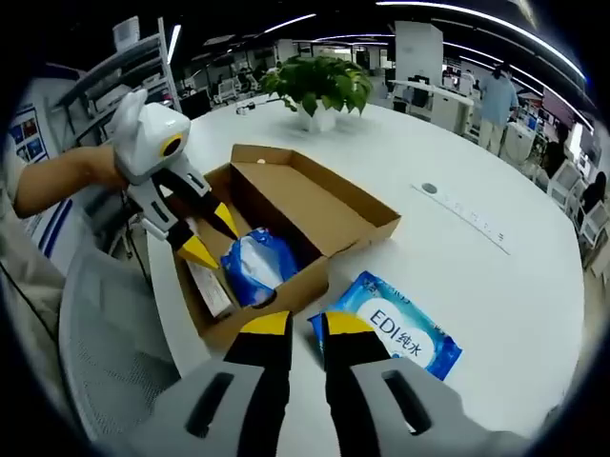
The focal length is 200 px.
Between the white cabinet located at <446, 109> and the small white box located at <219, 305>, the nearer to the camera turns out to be the small white box.
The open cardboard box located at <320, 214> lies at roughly 11 inches from the camera.
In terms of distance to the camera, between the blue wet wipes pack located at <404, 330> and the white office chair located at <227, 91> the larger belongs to the white office chair.
